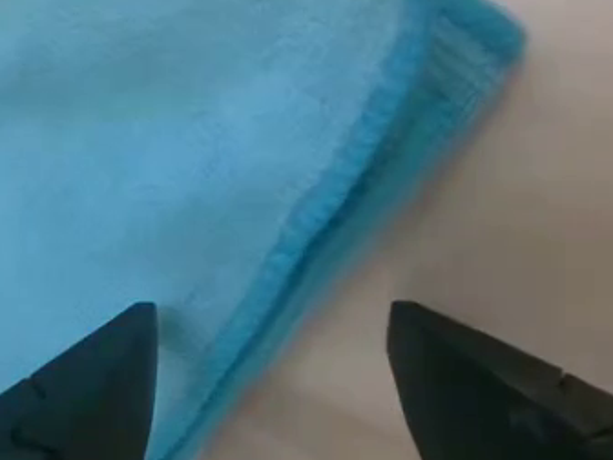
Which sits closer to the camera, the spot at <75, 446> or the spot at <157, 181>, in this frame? spot at <75, 446>
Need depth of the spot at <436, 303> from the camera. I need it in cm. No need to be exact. 11
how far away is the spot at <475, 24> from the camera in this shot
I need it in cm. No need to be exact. 10
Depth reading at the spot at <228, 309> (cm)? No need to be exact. 12
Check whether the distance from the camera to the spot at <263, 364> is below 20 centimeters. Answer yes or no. Yes.
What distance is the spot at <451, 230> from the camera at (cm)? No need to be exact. 11
